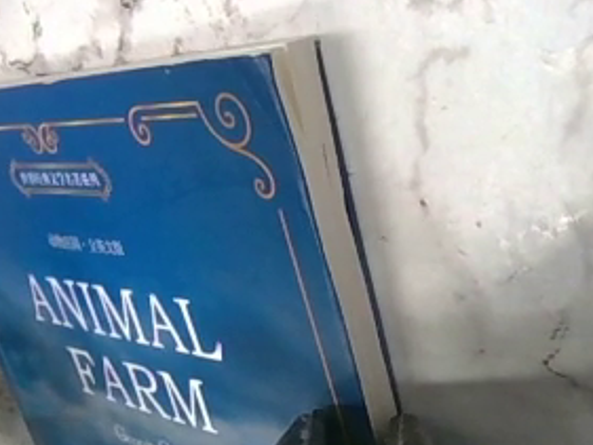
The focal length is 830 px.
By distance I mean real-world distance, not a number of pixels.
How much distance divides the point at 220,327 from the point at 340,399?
0.095ft

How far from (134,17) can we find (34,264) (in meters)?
0.07

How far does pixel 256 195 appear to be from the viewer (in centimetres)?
13.5

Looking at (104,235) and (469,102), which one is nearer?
(469,102)

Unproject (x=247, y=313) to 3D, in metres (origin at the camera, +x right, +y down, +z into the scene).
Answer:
(-0.008, 0.016, 0.149)

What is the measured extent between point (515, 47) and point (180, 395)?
0.11m

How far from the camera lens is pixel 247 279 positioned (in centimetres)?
14.5

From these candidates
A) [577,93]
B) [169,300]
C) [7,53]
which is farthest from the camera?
[7,53]

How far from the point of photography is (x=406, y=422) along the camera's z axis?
0.440 ft

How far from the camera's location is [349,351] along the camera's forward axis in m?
0.14

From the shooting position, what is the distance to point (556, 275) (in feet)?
0.37

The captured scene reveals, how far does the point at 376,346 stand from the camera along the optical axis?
13.9cm

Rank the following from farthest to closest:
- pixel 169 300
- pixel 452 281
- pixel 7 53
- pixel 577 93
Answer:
pixel 7 53, pixel 169 300, pixel 452 281, pixel 577 93

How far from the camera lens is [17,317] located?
0.725 feet

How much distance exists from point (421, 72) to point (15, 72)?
111mm

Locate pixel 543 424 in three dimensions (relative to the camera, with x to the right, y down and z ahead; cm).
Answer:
(3.8, 3.1, 12.3)

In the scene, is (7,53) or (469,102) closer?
(469,102)

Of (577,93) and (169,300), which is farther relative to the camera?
(169,300)

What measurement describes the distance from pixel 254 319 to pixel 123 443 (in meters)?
0.08

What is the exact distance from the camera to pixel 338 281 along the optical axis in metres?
0.13

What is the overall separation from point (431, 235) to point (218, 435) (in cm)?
7.5

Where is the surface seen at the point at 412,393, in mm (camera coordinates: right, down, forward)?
(20, 30, 141)

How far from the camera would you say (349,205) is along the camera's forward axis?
0.14 metres
